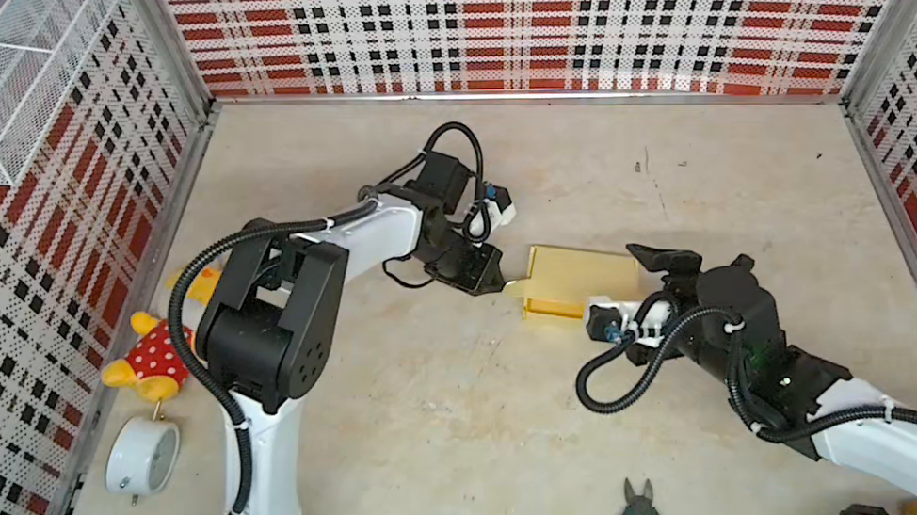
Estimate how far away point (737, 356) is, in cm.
63.2
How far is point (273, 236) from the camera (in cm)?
56.9
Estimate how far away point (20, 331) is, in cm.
81.3
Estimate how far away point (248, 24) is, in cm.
115.2
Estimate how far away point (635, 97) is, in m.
1.294
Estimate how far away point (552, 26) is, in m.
1.180
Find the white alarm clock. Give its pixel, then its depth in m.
(143, 456), 0.778 m
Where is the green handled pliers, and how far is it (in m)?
(638, 506), 0.803 m
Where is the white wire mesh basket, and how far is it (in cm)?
(40, 36), 78.1 cm
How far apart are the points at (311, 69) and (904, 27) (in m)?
0.999
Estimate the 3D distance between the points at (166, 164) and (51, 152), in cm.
30.0
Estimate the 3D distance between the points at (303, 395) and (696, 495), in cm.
50.5
